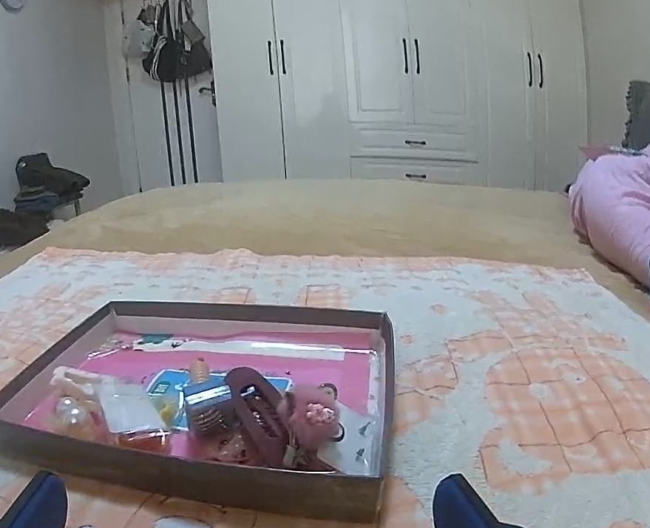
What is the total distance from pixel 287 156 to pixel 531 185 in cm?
155.7

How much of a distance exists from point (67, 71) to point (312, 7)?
166.4 centimetres

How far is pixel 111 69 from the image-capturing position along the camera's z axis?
10.228 feet

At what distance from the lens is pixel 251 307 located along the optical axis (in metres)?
0.456

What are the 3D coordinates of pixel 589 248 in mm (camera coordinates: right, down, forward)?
(624, -67, 940)

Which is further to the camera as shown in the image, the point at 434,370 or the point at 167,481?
the point at 434,370

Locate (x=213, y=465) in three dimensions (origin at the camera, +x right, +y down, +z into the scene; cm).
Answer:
(-6.2, 11.4, 23.4)

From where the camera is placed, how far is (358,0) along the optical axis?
8.076 ft

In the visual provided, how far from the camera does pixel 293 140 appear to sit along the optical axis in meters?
2.747

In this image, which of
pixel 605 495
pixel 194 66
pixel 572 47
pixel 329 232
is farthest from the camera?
pixel 194 66

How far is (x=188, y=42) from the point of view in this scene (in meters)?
2.993

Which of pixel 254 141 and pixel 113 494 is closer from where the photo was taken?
pixel 113 494

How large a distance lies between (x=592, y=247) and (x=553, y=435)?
2.615ft

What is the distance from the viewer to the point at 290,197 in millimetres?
1401

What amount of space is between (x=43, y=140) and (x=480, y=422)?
291.0 cm

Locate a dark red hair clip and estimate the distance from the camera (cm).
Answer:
(259, 410), 30.0 cm

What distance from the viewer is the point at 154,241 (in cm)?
87.5

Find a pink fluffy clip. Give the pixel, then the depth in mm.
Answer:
[317, 414], 253 mm

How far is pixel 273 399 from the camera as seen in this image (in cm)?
29.9
